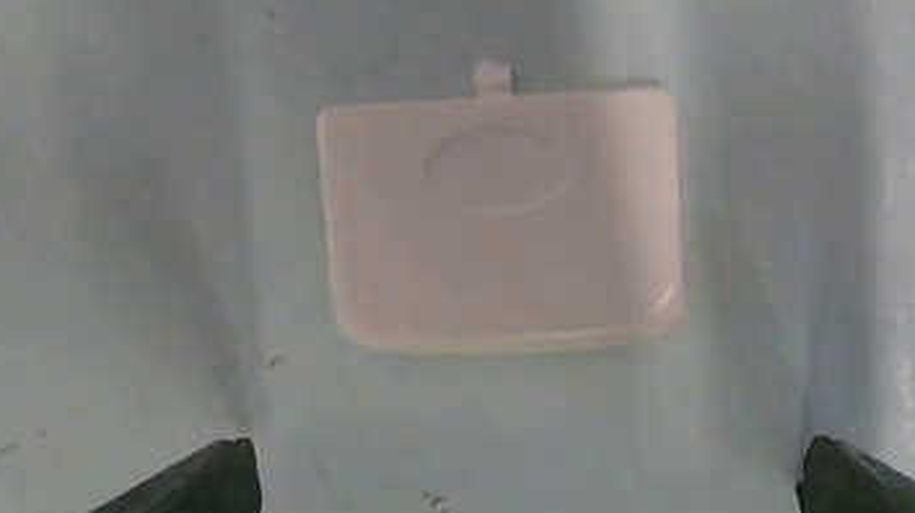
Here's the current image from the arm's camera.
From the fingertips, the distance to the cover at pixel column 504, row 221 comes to 1.4 inches.
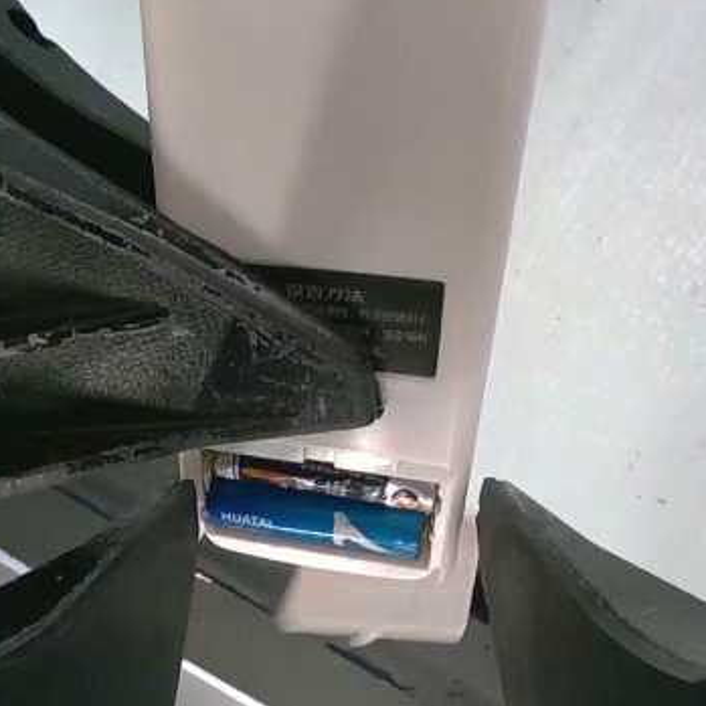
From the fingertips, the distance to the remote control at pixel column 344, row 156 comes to 2.5 inches.
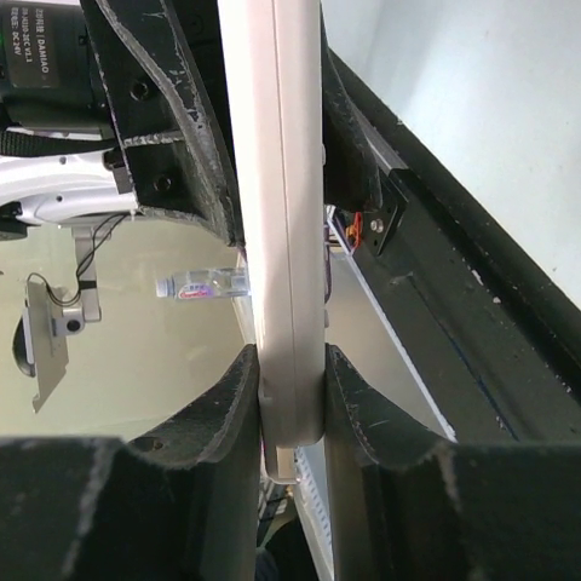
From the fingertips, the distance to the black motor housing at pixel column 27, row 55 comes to 7.1 inches.
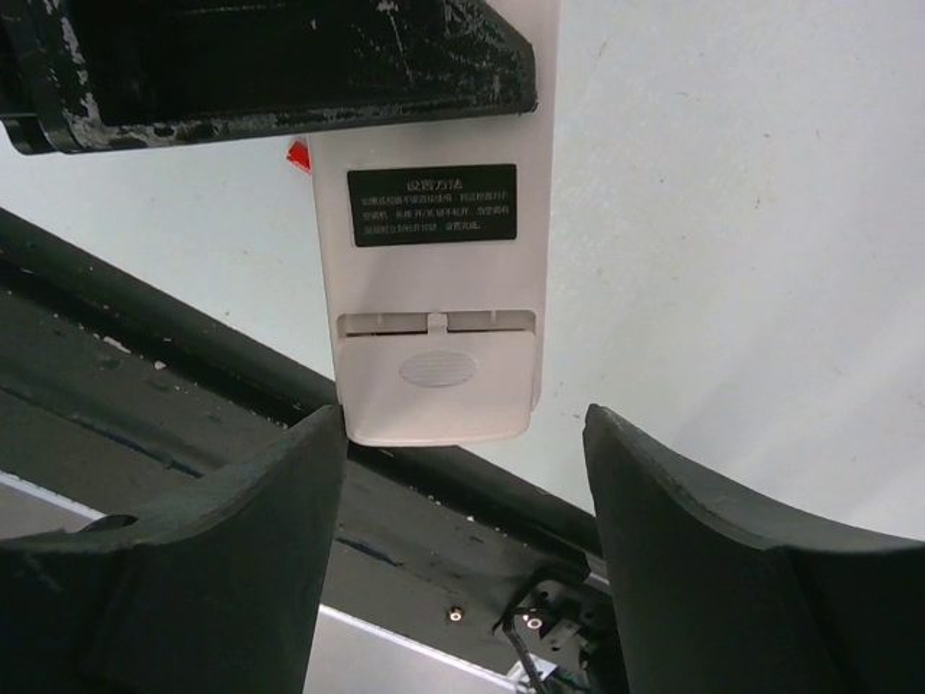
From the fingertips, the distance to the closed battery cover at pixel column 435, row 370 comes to 0.6 inches.
